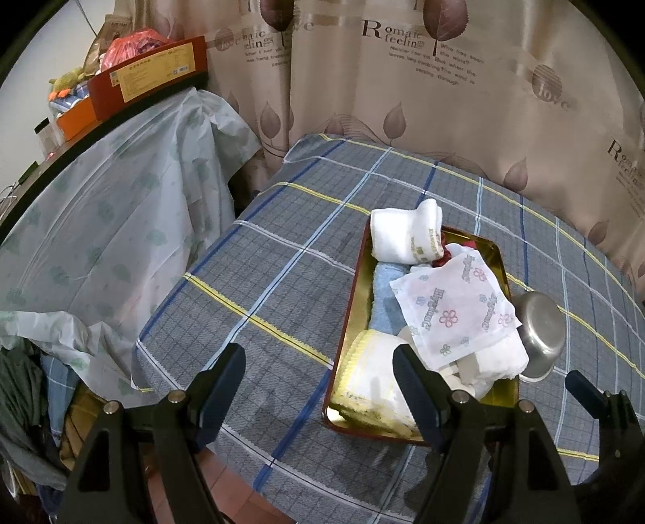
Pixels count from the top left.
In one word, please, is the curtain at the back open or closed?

Closed

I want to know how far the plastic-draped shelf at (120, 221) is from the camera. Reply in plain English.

Measured from the camera, the plastic-draped shelf at (120, 221) is 48cm away.

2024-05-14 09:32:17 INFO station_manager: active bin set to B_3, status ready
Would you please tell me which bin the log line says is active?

The active bin is B_3.

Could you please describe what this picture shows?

Two black grippers reach over a table covered with a blue-grey checked cloth, where a gold-coloured tray holds several cloths beside a metal bowl, with a leaf-patterned curtain behind.

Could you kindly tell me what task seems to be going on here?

The grippers seem to be handling or sorting small cloths in a tray.

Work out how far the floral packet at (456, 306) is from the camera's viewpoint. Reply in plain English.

The camera is separated from the floral packet at (456, 306) by 17cm.

